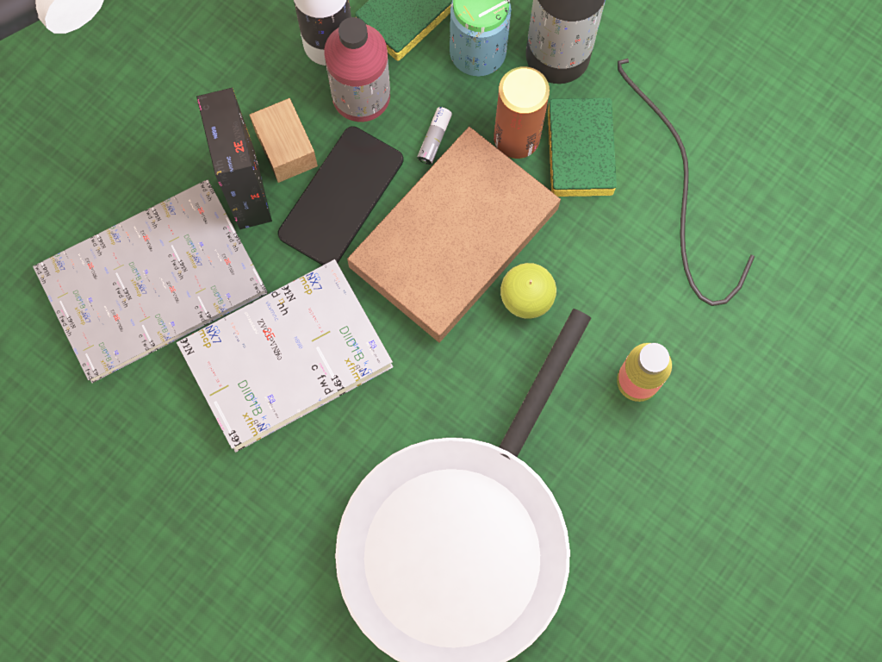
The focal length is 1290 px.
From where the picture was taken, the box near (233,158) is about 130 centimetres away.
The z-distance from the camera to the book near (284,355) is 139 centimetres.
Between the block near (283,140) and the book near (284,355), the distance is 24 centimetres.
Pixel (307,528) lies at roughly 137 centimetres from the camera.
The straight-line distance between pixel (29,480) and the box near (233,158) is 42 centimetres.
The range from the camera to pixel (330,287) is 141 centimetres.
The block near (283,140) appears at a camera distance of 143 centimetres.
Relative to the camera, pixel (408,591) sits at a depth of 135 centimetres.
